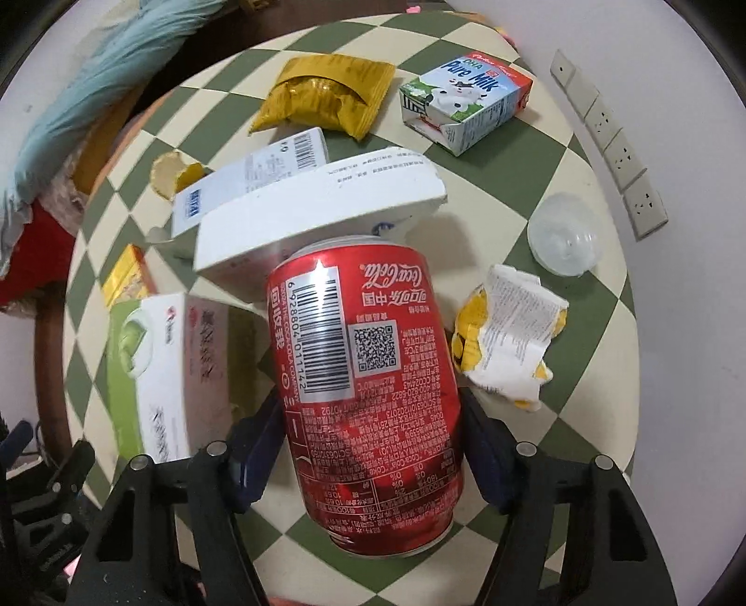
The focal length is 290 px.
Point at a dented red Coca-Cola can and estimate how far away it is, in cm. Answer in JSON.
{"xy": [369, 373], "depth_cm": 8.1}
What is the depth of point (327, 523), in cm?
7.8
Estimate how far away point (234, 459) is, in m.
0.069
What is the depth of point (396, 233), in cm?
11.1
